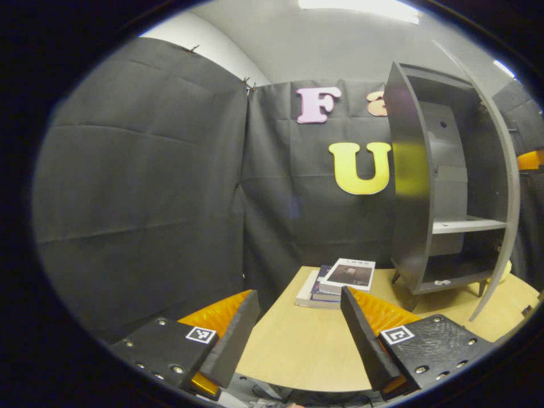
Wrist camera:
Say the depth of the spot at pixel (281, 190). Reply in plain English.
41.2 inches from the camera.
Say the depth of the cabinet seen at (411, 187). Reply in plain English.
18.6 inches from the camera.
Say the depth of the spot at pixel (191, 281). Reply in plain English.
27.8 inches from the camera.
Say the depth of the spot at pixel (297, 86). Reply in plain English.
41.1 inches from the camera.
